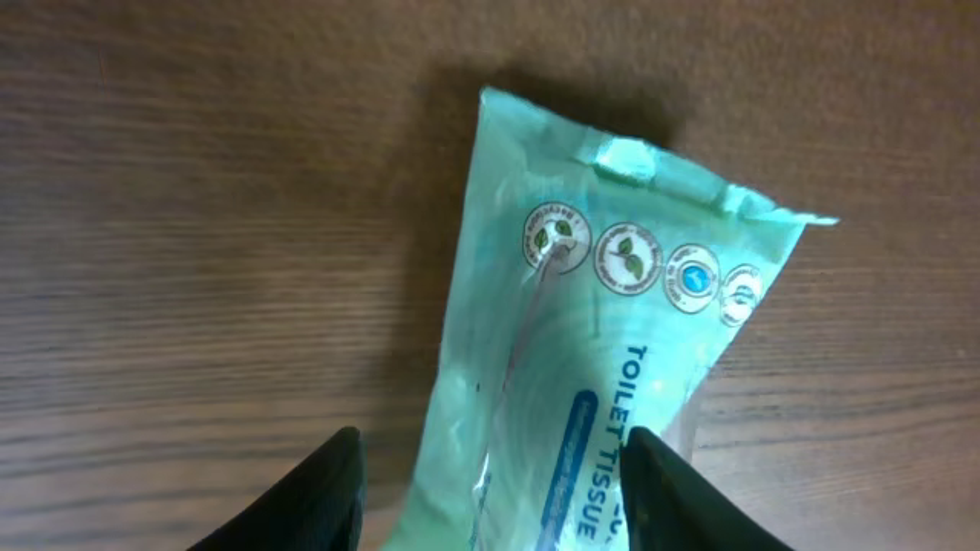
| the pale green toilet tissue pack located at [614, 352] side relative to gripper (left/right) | right |
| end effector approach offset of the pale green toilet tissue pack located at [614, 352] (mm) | 9 |
